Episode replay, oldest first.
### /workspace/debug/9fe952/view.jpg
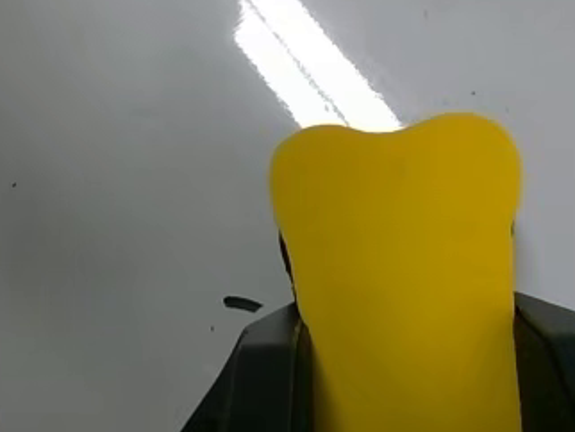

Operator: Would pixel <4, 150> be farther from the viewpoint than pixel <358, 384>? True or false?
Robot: true
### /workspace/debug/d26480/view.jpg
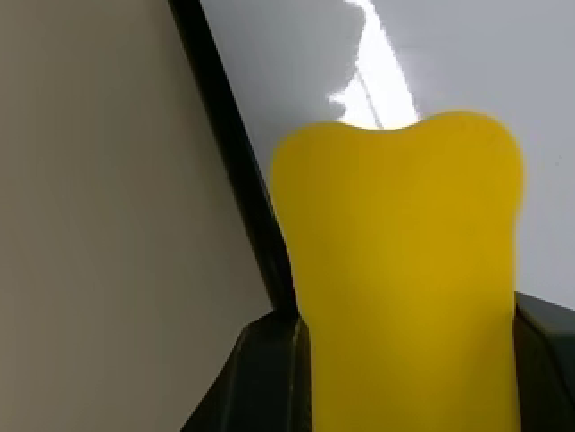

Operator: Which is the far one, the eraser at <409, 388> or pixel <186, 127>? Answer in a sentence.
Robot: Pixel <186, 127> lies farther out.
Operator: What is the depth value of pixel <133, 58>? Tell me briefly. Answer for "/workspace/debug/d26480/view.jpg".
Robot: Maybe 120 mm.
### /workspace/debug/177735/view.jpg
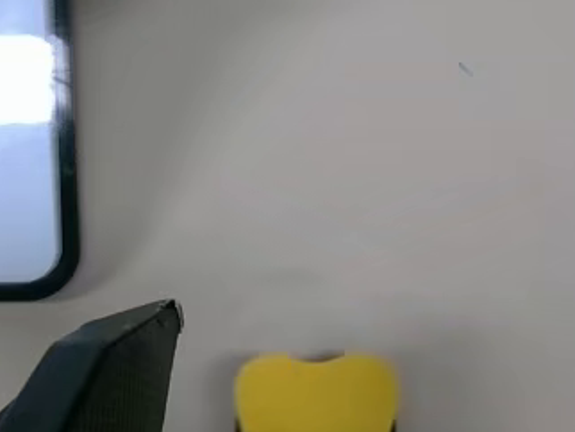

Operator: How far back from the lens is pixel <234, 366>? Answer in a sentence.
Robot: That's 171 mm.
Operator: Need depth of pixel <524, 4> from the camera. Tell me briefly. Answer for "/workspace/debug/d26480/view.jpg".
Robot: Maybe 121 mm.
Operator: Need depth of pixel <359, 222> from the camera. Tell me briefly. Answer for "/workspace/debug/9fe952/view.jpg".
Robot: 93 mm.
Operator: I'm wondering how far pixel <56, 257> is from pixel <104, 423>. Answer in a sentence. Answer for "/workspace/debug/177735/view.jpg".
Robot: That's roughly 107 mm.
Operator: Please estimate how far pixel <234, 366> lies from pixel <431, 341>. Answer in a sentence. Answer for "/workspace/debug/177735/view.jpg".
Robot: That's roughly 48 mm.
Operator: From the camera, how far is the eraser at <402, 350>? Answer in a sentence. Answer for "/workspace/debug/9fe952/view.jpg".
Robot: I'd say 86 mm.
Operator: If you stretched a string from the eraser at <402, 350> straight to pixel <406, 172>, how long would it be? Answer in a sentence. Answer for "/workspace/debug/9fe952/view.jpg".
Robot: It comes to 24 mm.
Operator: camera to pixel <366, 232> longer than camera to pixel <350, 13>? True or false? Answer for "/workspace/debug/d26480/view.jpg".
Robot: false
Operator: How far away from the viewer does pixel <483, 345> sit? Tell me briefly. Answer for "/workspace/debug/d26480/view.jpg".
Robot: Looks like 83 mm.
